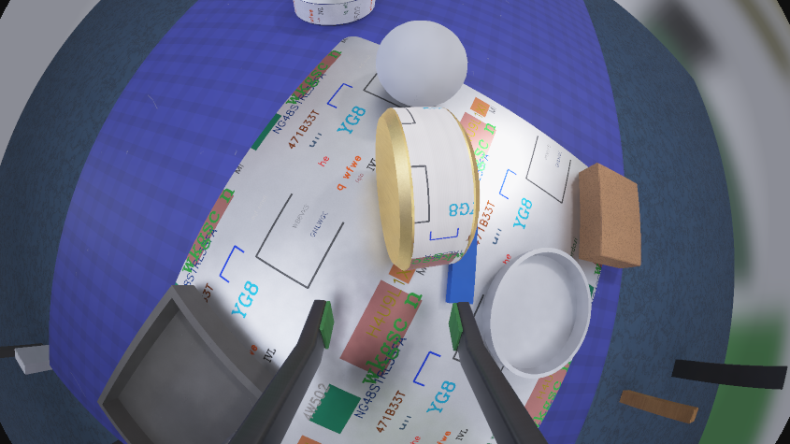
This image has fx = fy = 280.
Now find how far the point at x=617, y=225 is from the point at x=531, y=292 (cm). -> 10.0 cm
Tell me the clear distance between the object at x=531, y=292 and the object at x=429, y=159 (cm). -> 4.5 cm
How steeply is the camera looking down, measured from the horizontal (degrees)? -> 76°
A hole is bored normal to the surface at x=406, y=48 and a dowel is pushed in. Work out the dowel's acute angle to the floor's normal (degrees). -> 38°
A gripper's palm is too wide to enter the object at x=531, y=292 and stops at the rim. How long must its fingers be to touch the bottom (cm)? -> 1.3 cm
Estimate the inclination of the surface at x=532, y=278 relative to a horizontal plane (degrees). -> 0°
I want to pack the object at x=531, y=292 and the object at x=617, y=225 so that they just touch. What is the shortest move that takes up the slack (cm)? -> 1.5 cm
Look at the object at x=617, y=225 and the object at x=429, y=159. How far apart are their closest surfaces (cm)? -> 13.0 cm
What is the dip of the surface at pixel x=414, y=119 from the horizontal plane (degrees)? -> 27°
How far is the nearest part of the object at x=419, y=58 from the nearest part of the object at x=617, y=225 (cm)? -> 13.7 cm
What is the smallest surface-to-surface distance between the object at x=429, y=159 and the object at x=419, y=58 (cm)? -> 2.4 cm
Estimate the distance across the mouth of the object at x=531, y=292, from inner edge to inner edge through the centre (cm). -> 9.1 cm
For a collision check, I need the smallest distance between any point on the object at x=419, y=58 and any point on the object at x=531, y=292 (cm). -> 12.1 cm
